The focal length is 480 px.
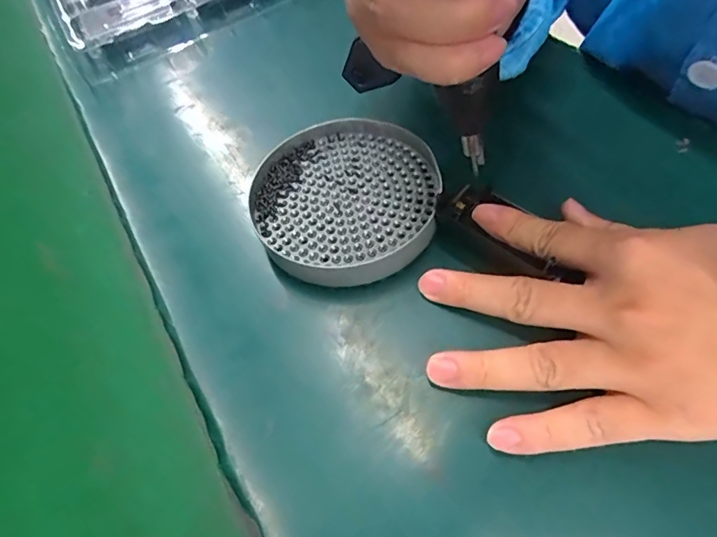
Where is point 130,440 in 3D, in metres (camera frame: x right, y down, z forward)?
(-0.120, 0.091, 0.254)

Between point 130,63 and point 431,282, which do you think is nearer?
point 431,282

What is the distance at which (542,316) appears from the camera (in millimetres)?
226

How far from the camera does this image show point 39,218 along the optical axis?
0.371m

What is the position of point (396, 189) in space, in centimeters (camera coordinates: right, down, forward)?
(2.3, -4.8, 29.3)

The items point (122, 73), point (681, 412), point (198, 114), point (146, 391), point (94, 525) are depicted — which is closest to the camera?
point (681, 412)

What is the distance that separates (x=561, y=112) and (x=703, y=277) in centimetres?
18.7

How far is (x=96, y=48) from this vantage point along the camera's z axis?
41.3 cm

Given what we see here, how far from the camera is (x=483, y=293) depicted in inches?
9.49

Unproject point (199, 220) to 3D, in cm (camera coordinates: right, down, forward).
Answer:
(-10.5, -3.1, 31.8)

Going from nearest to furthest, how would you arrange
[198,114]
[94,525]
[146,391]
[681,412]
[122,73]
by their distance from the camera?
[681,412]
[94,525]
[146,391]
[198,114]
[122,73]

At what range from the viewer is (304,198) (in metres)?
0.297

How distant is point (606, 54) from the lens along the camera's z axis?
12.88 inches

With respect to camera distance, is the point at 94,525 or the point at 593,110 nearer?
the point at 94,525

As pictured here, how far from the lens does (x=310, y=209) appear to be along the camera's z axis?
0.293m

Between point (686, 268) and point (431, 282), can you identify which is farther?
point (431, 282)

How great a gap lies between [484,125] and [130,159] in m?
0.255

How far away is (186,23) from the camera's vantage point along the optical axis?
43.2 cm

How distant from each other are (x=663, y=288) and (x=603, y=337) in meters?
0.031

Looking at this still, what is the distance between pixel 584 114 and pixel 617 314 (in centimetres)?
18.8

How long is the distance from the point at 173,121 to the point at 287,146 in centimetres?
12.2

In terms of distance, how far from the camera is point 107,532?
22.6 cm

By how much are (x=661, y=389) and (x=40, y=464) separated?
0.296 m
